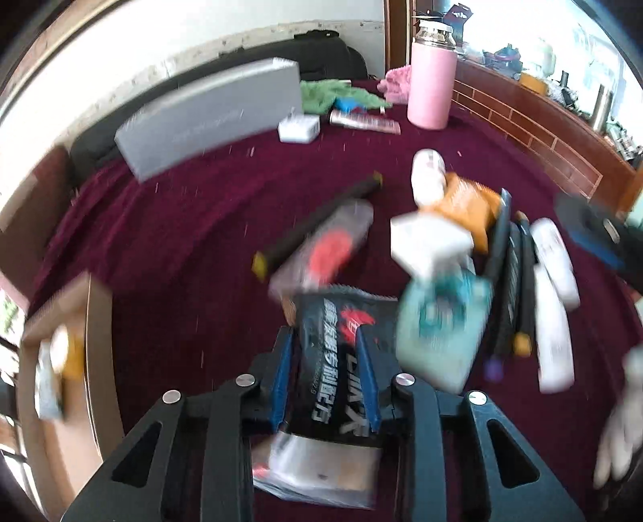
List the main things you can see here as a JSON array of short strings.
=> ["pink flask", "long grey box", "green cloth", "small white box", "black packet", "orange packet", "markers", "white bottles", "open box", "dark red cloth", "gripper jaws"]
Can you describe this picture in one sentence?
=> A dark gripper reaches over a surface covered in dark red cloth, holding a black packet between its jaws, with markers, bottles, packets and boxes scattered around.
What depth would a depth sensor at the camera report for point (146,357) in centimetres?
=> I'd say 14.7 cm.
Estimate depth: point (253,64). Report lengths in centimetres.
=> Somewhere near 33.7 cm.
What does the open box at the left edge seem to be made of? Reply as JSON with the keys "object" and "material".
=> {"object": "open box", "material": "cardboard"}
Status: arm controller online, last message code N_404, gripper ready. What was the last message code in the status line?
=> It was N_404.
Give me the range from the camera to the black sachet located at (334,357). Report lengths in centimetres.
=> 10.6 cm from the camera.
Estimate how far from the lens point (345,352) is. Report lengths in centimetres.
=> About 10.9 cm from the camera.
